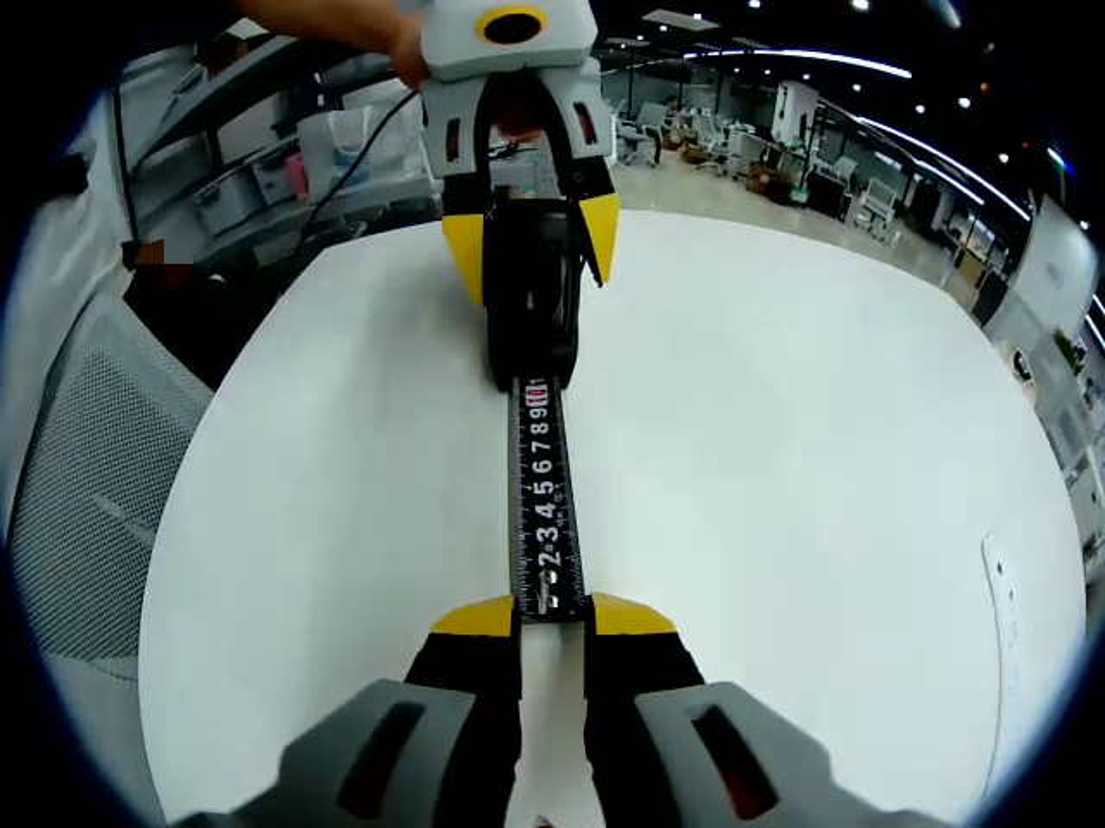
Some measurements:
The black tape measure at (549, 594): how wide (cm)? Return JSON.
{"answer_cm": 2}
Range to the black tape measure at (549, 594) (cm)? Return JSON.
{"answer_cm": 12}
